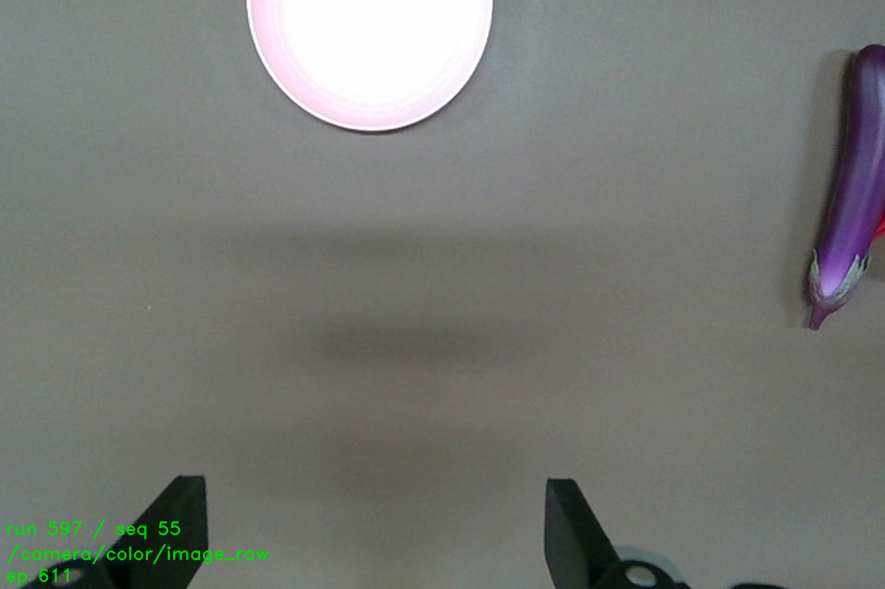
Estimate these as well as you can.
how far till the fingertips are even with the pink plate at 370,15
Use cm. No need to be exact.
~34 cm
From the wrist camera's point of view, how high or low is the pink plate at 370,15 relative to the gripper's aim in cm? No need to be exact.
up by 25 cm
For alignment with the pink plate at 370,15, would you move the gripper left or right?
left
